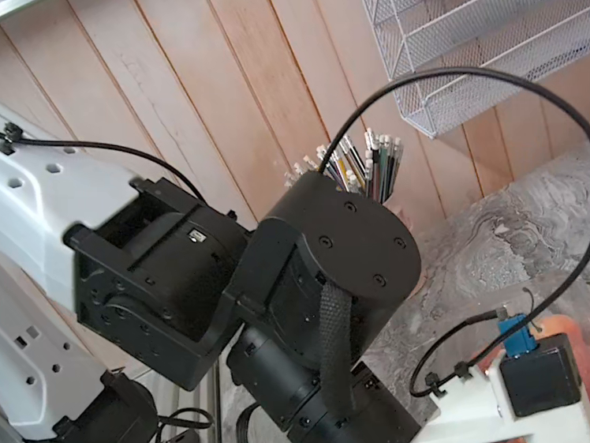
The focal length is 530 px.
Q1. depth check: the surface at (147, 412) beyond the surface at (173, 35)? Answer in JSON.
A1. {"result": false}

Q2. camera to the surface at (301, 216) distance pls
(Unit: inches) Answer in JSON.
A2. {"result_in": 9.0}

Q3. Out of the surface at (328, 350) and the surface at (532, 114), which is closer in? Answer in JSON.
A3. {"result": "surface at (328, 350)"}

